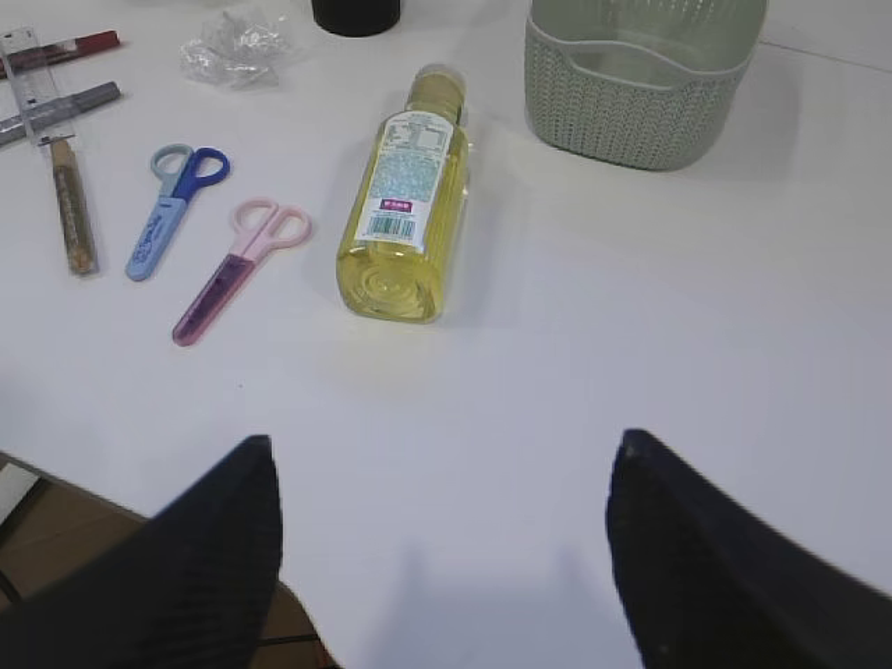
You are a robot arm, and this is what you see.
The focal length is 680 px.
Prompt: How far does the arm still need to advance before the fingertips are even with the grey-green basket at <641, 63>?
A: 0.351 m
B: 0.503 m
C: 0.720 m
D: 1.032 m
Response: A

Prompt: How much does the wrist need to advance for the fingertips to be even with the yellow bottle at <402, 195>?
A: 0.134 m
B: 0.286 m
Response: B

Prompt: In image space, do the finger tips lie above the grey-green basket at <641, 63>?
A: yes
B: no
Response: B

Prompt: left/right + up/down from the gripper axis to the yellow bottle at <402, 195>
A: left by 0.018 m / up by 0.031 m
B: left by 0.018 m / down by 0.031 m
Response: B

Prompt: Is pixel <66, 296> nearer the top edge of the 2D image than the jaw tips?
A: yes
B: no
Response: A

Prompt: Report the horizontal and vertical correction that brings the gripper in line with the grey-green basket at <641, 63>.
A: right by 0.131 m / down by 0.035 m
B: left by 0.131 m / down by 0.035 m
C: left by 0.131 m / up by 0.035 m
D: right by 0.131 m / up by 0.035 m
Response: D

